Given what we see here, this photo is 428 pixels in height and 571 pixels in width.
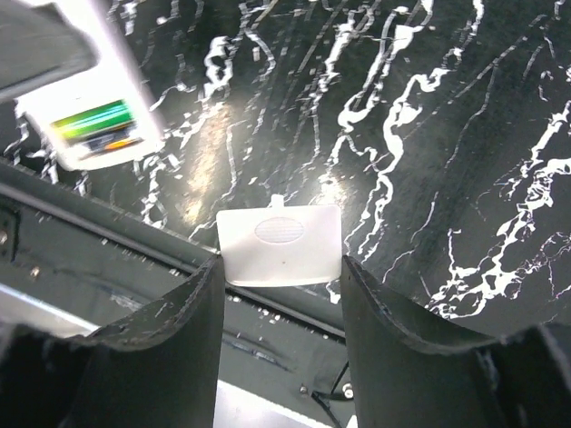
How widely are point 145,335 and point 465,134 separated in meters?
0.310

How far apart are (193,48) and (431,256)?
29.5 cm

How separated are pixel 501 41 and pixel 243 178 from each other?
0.246 metres

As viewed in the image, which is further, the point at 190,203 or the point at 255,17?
the point at 190,203

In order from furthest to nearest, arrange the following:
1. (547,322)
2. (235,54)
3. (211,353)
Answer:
1. (547,322)
2. (235,54)
3. (211,353)

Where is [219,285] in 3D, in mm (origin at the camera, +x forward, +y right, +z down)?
(120, -22, 24)

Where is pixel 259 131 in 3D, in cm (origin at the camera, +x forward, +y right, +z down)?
(33.4, -2.5, -7.7)

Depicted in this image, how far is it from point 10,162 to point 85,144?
11.96 inches

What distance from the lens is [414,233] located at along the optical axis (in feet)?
1.109

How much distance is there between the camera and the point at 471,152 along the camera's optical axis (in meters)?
0.306

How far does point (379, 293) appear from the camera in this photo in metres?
0.098

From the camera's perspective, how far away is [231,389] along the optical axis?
43.6 centimetres

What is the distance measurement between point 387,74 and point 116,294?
0.378m

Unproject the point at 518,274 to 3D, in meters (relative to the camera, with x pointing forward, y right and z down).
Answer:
(0.332, 0.223, 0.058)

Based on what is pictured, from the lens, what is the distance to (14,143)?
0.385m

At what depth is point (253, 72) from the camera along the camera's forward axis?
12.53 inches

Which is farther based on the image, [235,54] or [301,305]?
[301,305]

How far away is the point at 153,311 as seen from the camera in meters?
0.088

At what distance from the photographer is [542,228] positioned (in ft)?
1.034

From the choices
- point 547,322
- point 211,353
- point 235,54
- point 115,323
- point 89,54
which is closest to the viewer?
point 115,323

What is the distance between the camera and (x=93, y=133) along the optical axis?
0.552 ft

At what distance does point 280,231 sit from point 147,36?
0.277 m

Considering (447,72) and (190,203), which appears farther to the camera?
(190,203)
